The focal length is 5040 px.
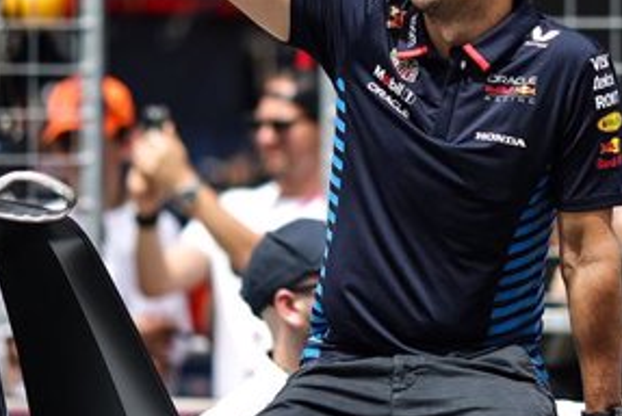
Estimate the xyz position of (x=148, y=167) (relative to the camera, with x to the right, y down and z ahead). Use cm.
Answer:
(-50, -12, 1565)

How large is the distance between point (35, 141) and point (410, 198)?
273 inches

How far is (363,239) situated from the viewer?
954cm

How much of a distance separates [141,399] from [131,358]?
0.09 meters

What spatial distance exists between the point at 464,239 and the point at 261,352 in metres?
6.41

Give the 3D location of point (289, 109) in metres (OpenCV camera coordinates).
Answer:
(-0.08, -0.34, 17.45)

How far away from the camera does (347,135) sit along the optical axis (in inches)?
383

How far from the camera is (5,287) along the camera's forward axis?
9.61 metres

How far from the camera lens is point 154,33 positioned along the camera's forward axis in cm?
3791

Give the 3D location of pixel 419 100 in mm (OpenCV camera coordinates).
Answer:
(207, -204, 9606)

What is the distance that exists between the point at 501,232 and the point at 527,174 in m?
0.12

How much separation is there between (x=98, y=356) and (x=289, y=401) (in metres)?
0.40

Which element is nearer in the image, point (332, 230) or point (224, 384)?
point (332, 230)

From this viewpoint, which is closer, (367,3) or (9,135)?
(367,3)

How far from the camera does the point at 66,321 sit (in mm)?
9557

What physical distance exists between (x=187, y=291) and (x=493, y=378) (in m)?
9.31

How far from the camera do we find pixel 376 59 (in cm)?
979

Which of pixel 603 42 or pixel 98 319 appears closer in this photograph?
pixel 98 319

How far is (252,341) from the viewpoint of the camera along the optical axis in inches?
637

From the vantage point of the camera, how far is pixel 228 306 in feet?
54.6

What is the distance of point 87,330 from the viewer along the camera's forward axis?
9533 millimetres
